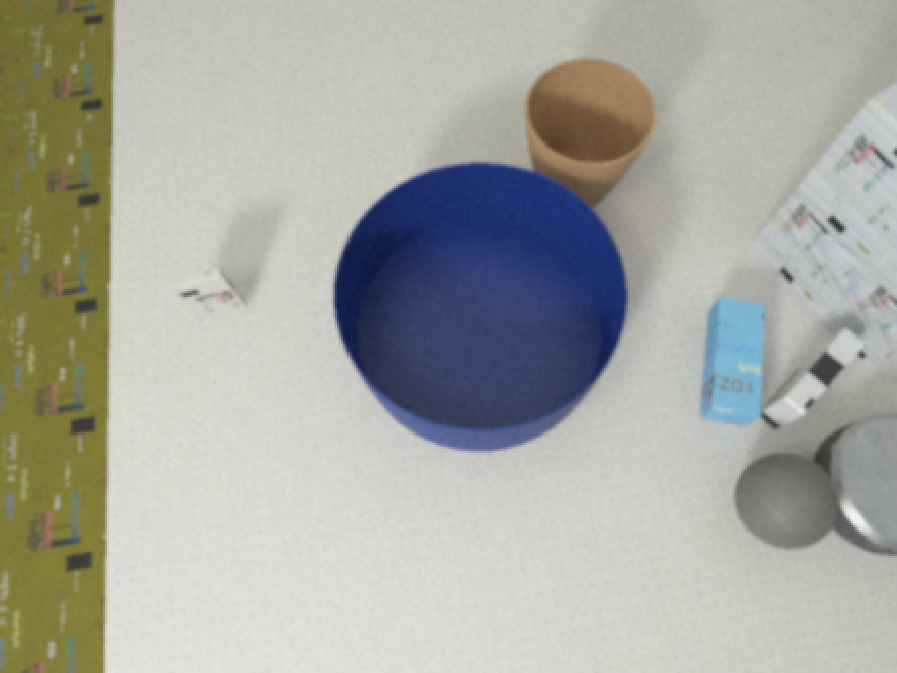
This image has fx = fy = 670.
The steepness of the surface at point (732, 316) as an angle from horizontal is 0°.
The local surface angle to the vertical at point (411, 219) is 3°.
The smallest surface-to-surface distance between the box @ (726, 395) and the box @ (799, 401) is 0.007 meters.
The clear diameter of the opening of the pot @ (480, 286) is 0.177 meters.
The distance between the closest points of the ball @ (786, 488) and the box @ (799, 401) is 0.023 meters.
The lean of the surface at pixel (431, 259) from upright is 90°.
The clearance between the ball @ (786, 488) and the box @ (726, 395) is 0.024 meters.
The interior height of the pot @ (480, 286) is 0.069 meters.
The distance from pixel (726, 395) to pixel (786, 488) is 0.072 meters.
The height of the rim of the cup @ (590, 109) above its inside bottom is 0.077 meters.
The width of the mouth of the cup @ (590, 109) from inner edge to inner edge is 0.082 meters.
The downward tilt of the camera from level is 69°.
